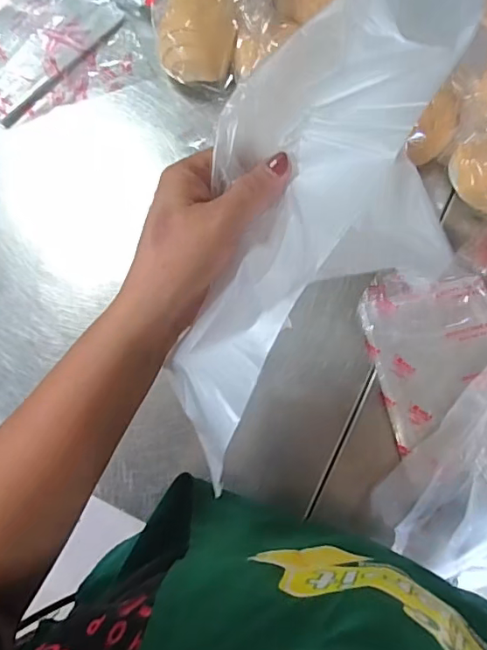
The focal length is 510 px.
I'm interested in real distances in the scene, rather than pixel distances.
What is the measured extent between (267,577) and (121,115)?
1.697 ft

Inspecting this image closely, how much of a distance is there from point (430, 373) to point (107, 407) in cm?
33.3

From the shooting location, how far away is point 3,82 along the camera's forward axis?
57.1 cm

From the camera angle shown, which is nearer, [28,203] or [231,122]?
[231,122]

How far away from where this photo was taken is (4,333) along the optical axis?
53.1cm

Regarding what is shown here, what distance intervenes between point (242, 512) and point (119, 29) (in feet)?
1.779

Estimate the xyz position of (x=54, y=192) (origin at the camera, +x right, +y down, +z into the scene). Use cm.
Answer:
(-20.8, -14.7, 57.4)

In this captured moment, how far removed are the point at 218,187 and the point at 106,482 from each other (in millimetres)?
318

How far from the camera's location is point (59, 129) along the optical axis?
1.921ft

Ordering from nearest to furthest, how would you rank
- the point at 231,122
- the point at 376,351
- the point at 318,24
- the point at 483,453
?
1. the point at 318,24
2. the point at 231,122
3. the point at 483,453
4. the point at 376,351

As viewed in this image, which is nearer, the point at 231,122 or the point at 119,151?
the point at 231,122

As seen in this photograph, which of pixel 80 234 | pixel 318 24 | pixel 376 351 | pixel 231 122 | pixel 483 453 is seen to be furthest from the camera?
pixel 80 234

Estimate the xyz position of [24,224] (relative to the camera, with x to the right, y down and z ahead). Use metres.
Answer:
(-0.235, -0.108, 0.559)

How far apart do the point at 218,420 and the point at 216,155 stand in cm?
15.0

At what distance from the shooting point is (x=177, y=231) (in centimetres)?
27.8

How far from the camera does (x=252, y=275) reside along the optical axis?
28.0 cm

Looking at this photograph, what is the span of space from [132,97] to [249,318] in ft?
1.411

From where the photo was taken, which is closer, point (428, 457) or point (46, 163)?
point (428, 457)

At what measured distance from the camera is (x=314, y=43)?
0.266 metres

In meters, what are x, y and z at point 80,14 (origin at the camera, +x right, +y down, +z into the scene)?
(-0.186, -0.355, 0.593)

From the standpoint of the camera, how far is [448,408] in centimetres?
49.2

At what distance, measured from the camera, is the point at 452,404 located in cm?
49.2

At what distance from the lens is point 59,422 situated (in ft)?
0.935
